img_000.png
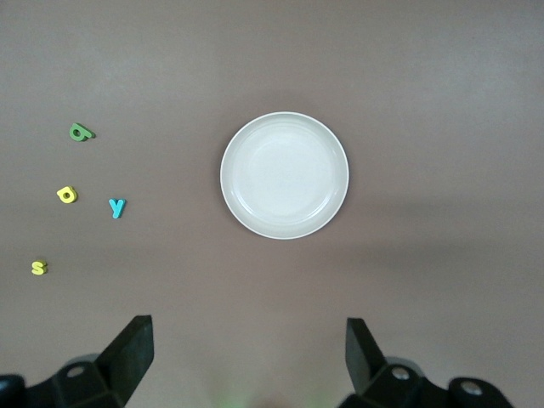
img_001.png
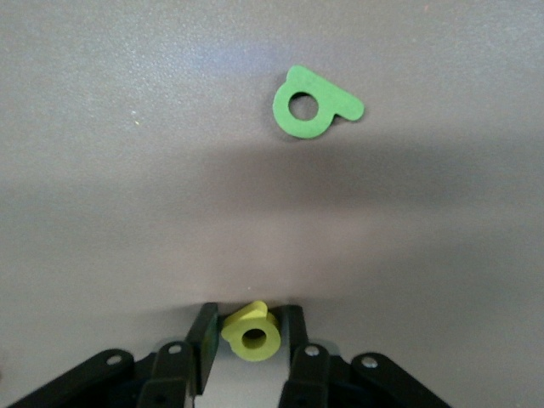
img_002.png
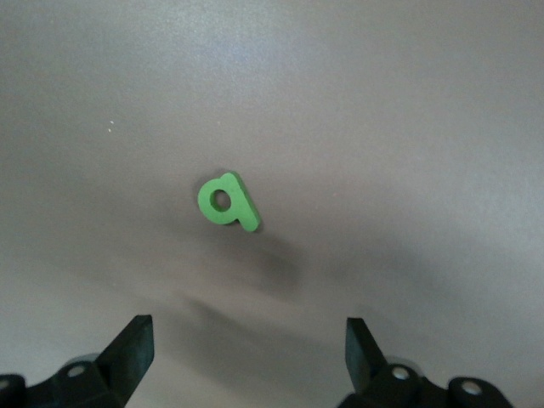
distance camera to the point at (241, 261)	18.2 cm.
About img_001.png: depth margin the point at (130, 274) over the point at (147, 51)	2.4 cm.
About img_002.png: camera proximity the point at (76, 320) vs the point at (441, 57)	The point at (441, 57).
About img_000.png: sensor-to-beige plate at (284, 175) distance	52.8 cm.
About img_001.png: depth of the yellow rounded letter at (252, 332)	15.8 cm.
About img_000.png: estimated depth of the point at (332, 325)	59.5 cm.
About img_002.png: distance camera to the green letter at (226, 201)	17.3 cm.
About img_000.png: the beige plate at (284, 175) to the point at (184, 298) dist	28.4 cm.
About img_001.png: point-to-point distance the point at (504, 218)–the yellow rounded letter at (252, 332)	12.5 cm.
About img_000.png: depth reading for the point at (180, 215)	54.9 cm.
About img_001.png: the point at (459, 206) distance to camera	14.1 cm.
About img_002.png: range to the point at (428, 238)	17.4 cm.
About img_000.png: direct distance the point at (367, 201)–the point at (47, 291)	58.5 cm.
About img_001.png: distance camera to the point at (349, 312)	15.5 cm.
